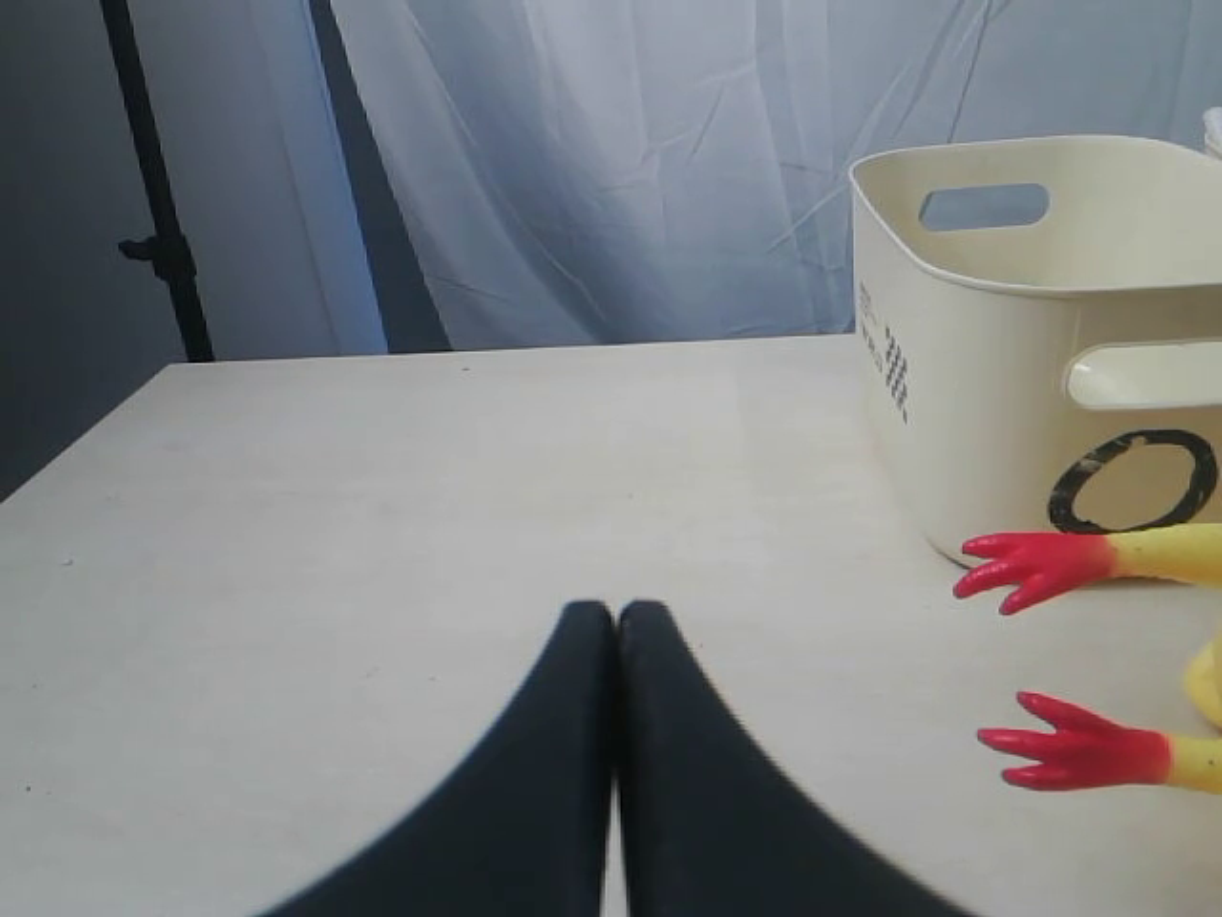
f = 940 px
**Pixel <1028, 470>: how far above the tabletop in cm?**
6.8cm.

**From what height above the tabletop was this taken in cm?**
28.0cm.

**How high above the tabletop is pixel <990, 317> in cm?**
13.3cm.

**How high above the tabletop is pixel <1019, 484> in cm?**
6.1cm.

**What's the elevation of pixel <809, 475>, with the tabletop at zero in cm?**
0.0cm.

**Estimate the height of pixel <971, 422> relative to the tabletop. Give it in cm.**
8.4cm.

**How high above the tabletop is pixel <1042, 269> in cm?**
6.7cm.

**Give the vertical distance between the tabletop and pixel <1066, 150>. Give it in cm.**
13.7cm.

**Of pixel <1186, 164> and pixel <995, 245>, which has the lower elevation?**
Pixel <995, 245>.

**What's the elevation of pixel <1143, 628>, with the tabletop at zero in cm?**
0.0cm.

